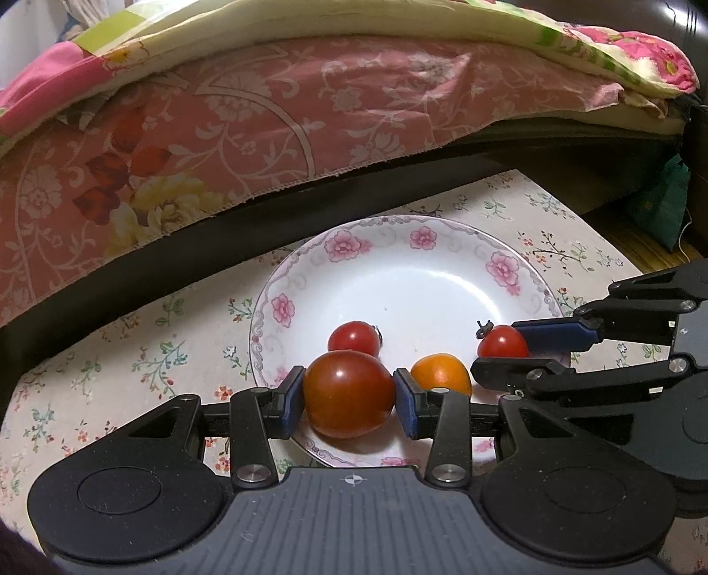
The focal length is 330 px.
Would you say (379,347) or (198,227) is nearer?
(379,347)

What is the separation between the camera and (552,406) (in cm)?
10.1

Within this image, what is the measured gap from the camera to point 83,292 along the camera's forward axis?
199 millimetres

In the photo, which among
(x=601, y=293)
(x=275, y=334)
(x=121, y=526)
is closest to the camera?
(x=121, y=526)

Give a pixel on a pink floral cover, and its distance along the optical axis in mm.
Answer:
(274, 119), 206 mm

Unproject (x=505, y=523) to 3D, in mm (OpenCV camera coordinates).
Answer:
(27, 39, 44)

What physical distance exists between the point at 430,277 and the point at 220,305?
155 mm

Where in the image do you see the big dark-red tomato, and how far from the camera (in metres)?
(350,393), 0.124 metres

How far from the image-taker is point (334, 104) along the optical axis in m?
0.216

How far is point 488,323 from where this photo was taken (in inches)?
7.77

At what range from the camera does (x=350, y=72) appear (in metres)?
0.208

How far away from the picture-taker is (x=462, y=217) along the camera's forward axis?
0.946 ft

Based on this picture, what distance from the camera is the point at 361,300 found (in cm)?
22.1

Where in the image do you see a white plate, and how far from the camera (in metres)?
(412, 274), 0.234 metres

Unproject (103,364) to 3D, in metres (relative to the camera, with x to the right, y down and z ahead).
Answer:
(-0.193, 0.050, 0.198)

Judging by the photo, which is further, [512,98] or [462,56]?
[512,98]

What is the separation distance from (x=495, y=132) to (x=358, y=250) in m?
0.214

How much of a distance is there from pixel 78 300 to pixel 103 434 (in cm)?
11.2

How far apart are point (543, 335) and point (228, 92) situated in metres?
0.249

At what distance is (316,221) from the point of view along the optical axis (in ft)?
0.872
